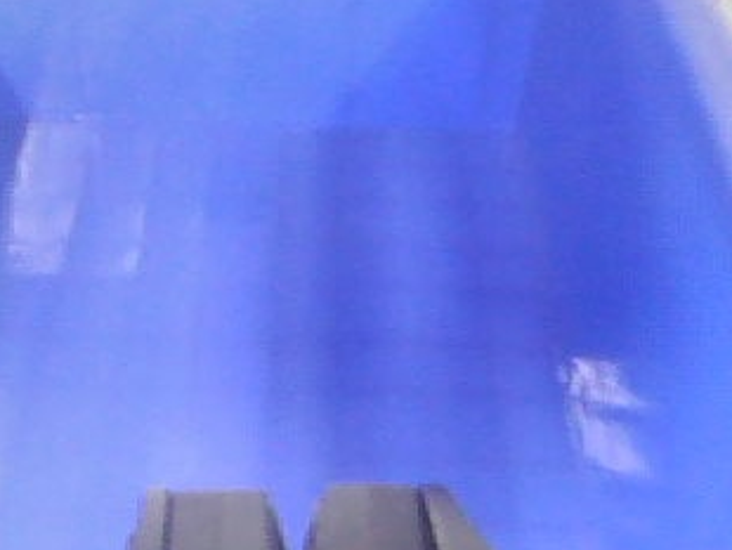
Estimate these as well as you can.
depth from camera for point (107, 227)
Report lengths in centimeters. About 54.5 cm.
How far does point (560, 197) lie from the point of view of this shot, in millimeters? I'd say 516 mm.
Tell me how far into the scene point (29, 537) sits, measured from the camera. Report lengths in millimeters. 416 mm from the camera.
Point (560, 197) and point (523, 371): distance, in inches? I get 3.2 in.
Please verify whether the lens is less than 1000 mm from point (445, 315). yes
